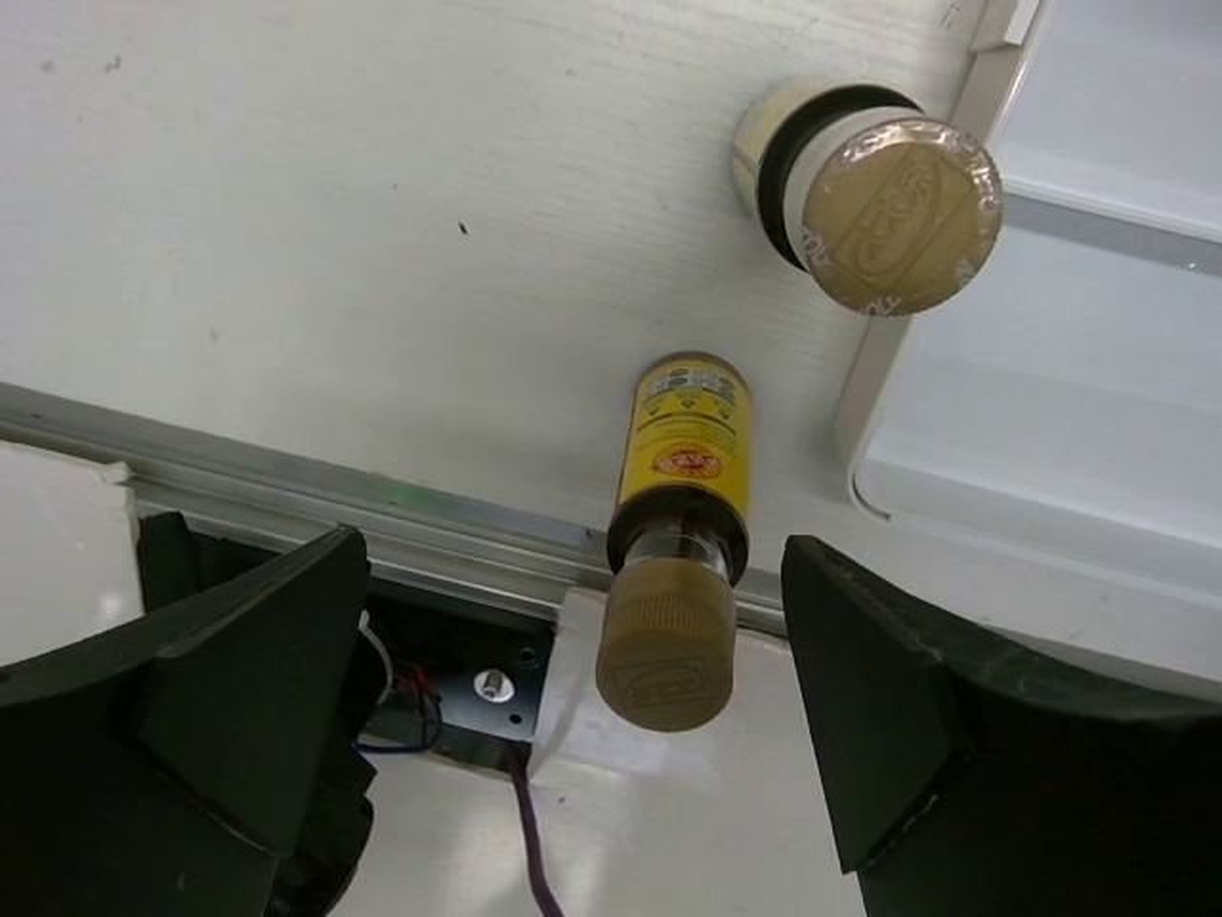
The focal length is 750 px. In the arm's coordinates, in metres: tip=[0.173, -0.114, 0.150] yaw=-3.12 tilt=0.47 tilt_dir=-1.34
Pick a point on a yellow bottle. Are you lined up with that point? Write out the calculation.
Yellow bottle: pixel (678, 518)
Going straight down, the gripper lands at: (626, 353)
Gap right in the image ≈ 0.021 m
Gap up in the image ≈ -0.009 m
Image right, in the arm's axes = (cos(yaw), sin(yaw)) = (cos(-3.12), sin(-3.12)) = (-1.000, -0.022)
Image up, in the arm's axes = (-sin(yaw), cos(yaw)) = (0.022, -1.000)
Move = gap right × image right + gap up × image up = 0.021 × (-1.000, -0.022) + (-0.009) × (0.022, -1.000) = (-0.021, 0.009) m
Target = tip + move = (0.173, -0.114) + (-0.021, 0.009) = (0.152, -0.105) m
Distance to move = √((-0.021)² + 0.009²) = 0.023 m
Lined up (within 0.02 m)? 0.023 ≥ 0.02, so no
